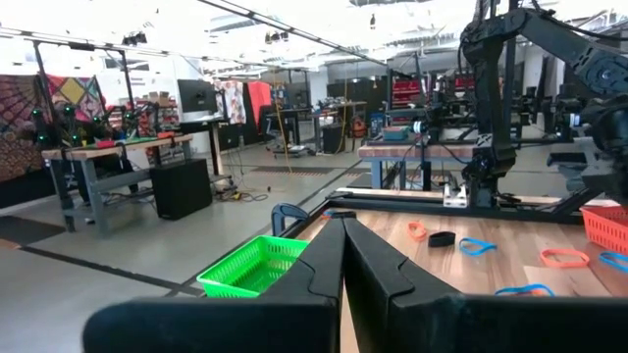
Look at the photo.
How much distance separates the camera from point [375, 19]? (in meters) 4.643m
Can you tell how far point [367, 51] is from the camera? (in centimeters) 489.1cm
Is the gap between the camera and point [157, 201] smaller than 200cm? No
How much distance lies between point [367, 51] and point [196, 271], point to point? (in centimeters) 404.7cm
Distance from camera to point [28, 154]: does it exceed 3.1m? Yes
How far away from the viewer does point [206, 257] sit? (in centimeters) 253.4cm
